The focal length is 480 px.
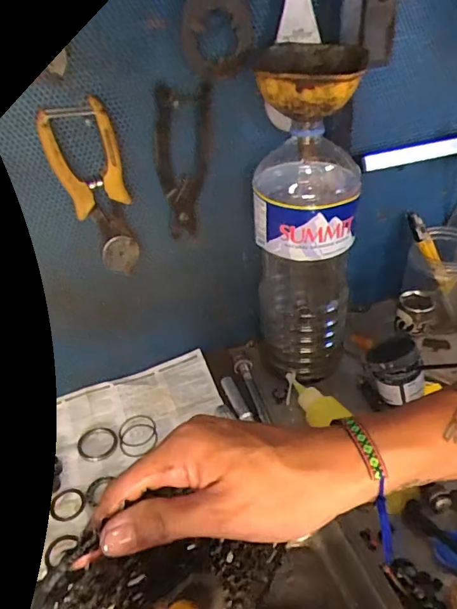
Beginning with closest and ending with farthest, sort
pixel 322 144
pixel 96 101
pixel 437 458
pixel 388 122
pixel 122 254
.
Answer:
pixel 437 458 → pixel 96 101 → pixel 322 144 → pixel 122 254 → pixel 388 122

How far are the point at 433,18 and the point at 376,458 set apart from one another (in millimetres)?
474

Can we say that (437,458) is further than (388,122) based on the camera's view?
No

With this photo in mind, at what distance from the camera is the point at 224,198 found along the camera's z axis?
20.29 inches

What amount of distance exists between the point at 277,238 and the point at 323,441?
0.250m

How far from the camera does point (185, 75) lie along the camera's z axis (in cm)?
43.6

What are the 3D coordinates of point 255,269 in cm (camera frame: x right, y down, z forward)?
(3.2, -4.2, 57.2)

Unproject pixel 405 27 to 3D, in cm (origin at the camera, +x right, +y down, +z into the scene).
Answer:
(17.9, -28.1, 48.9)

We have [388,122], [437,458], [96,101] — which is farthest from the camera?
[388,122]

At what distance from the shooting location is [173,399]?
57.9 cm

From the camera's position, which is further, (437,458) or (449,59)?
(449,59)

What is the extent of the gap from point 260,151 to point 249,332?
0.226 metres

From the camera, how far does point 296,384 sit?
560 mm

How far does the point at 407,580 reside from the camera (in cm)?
39.4

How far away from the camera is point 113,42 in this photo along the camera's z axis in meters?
0.418

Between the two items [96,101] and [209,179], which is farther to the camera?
[209,179]

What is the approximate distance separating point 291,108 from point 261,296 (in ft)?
0.814

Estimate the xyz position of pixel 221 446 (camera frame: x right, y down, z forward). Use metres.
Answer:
(-0.004, 0.075, 0.255)

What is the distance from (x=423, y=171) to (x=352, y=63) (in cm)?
19.3

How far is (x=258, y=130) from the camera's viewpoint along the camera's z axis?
0.489 metres

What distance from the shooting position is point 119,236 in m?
0.486

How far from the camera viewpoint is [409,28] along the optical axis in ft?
1.616

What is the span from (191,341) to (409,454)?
38.7cm
